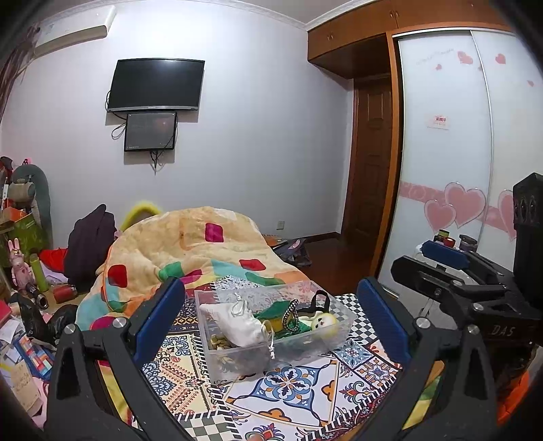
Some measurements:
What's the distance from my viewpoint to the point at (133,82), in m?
1.01 m

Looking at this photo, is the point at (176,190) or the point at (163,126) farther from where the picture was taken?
The point at (176,190)

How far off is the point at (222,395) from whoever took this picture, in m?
0.21 m

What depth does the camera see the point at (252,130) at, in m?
1.67 m

